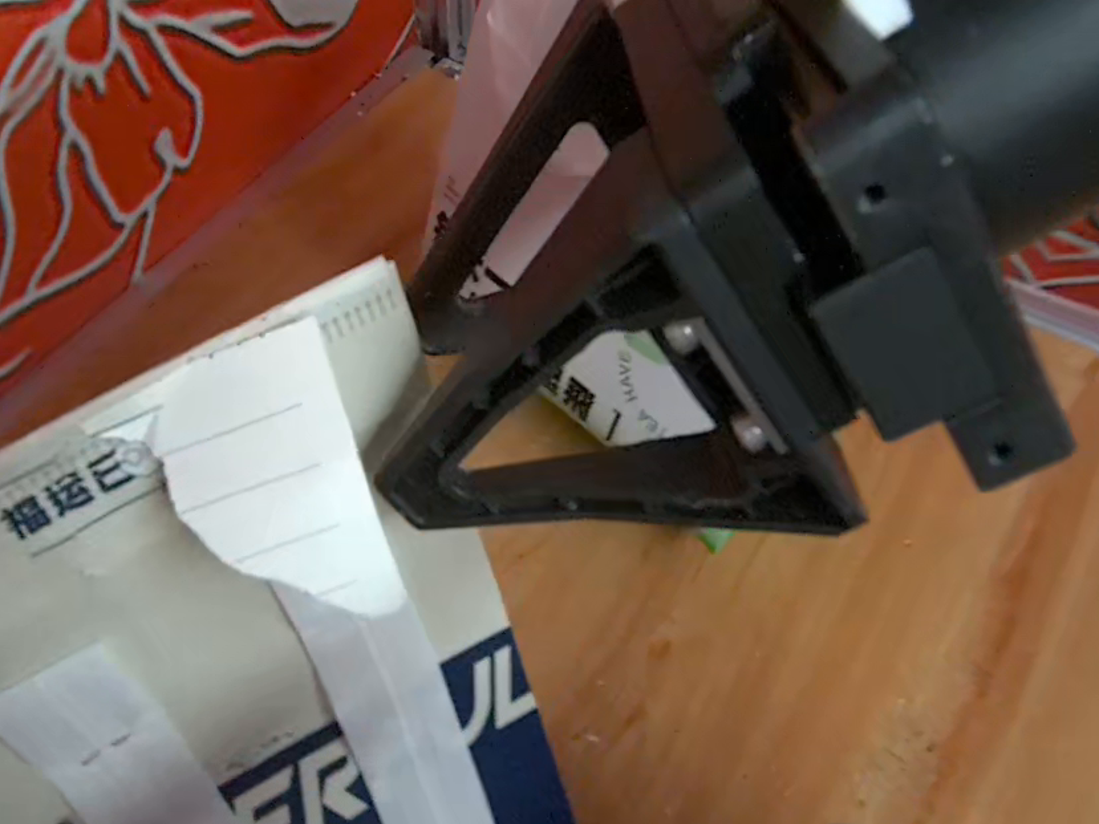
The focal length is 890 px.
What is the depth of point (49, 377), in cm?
50.0
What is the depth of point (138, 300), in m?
0.546
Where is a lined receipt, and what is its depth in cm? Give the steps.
Location: (252, 434)
Opposite edges: (221, 349), (300, 591)
Apparent size = √((300 - 221)² + (591 - 349)²) = 255 px
Real size ≈ 4.0 cm
Distance from the camera = focal length · real size / apparent size = 890 · 4.0 / 255 = 14.0 cm
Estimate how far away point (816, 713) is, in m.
0.364
